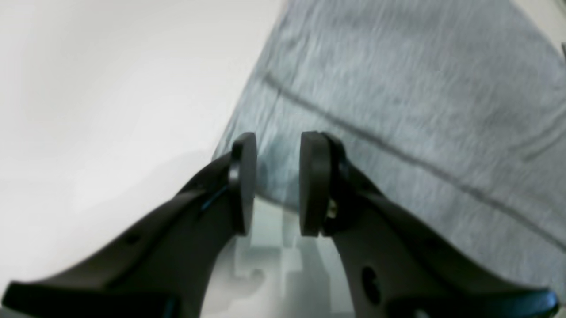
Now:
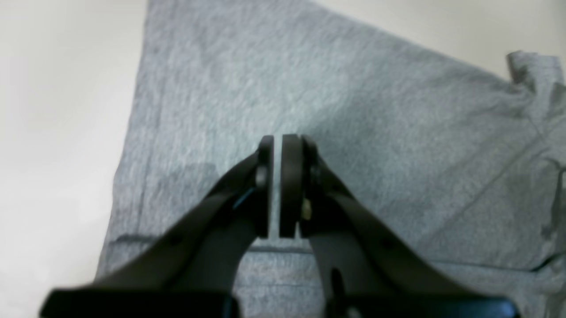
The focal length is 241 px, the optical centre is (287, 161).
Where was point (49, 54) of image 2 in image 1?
[113, 55]
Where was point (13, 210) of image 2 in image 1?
[30, 223]
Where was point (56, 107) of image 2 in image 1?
[108, 111]
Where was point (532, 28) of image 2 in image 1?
out of view
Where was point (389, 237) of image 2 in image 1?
on the gripper
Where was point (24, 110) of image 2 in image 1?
[72, 109]
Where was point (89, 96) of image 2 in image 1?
[146, 105]
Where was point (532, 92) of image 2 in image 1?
out of view
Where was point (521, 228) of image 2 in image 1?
out of view
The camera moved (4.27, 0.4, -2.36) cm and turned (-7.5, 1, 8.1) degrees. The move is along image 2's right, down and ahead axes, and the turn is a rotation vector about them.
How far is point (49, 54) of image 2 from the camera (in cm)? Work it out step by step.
Same point in image 1: (113, 55)
Lens distortion: too large to triangulate
Estimated depth ≈ 16.4 cm
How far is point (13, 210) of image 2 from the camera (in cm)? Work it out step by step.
Same point in image 1: (30, 223)
Lens distortion: too large to triangulate
Estimated depth ≈ 15.1 cm
